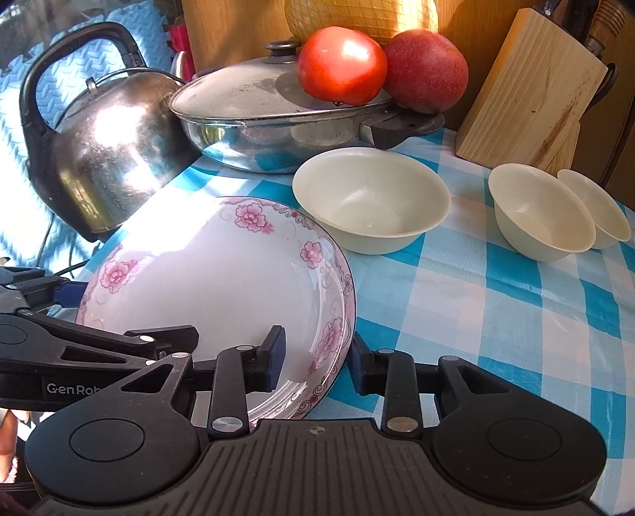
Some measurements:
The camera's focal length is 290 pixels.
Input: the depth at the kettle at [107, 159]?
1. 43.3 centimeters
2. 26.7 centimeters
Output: 2
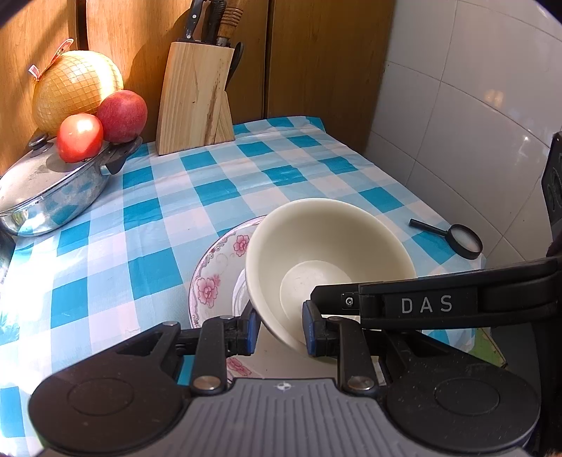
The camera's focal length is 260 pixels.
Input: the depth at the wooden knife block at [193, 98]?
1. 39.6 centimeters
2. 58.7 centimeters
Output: 1
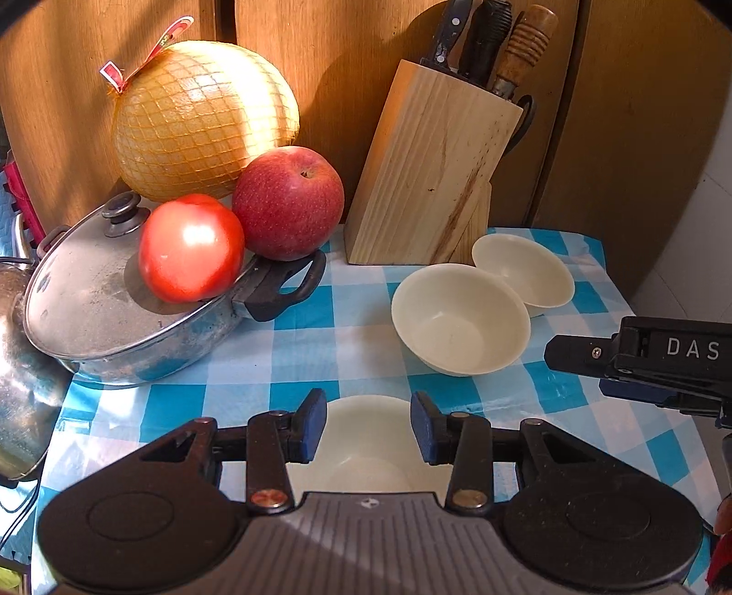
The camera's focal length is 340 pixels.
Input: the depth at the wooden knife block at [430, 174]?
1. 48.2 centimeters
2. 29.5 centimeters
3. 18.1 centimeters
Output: 2
